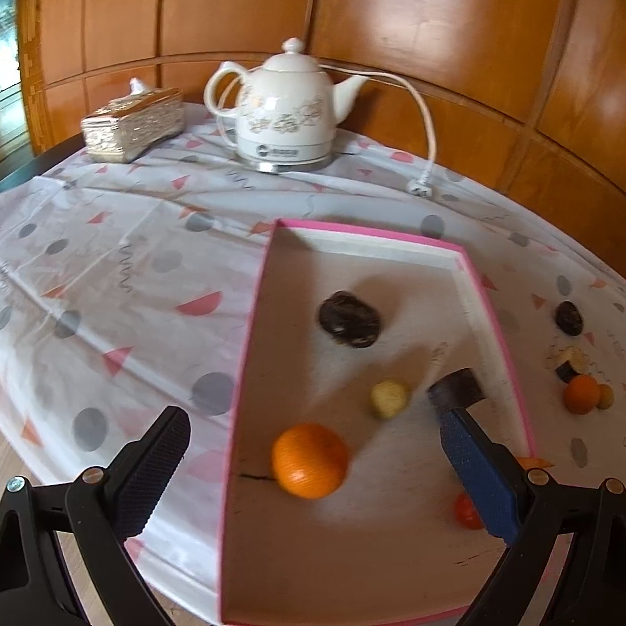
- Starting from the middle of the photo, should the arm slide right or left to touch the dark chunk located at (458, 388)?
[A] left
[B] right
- [B]
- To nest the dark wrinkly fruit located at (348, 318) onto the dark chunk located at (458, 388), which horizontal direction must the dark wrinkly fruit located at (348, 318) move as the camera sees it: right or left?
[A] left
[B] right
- [B]
